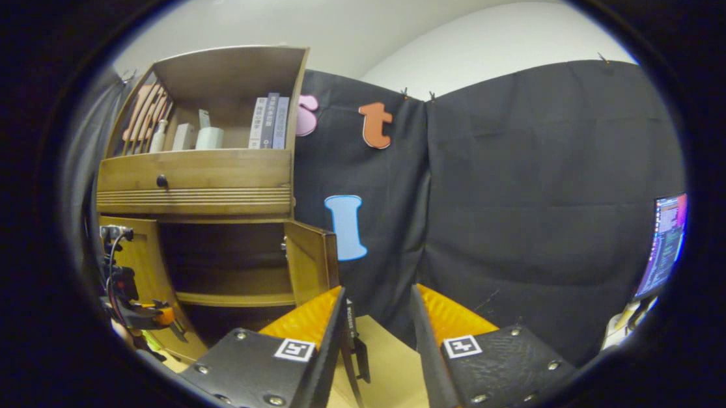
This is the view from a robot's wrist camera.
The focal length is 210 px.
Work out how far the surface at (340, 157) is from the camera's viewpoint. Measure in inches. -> 36.6 inches.
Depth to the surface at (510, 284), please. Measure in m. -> 0.599 metres.
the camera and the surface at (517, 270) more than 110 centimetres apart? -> No.
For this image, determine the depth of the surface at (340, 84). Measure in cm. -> 99.4 centimetres.
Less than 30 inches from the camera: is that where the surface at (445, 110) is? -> No.
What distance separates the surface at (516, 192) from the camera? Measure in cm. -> 64.9 centimetres.
